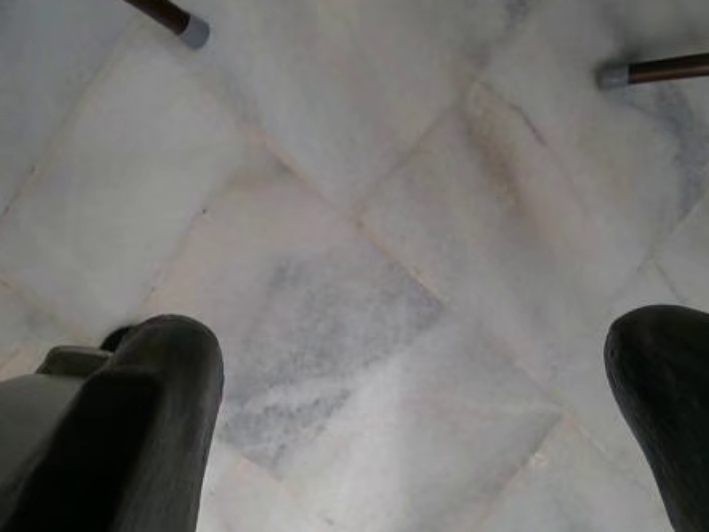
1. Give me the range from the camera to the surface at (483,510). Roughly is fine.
approx. 68 centimetres
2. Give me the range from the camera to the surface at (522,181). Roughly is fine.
approx. 69 centimetres
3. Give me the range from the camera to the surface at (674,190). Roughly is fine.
approx. 76 centimetres
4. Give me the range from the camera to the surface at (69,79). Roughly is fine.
approx. 58 centimetres
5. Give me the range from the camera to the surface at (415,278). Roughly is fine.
approx. 66 centimetres
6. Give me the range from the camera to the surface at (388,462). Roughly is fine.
approx. 65 centimetres
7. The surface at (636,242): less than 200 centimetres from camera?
yes
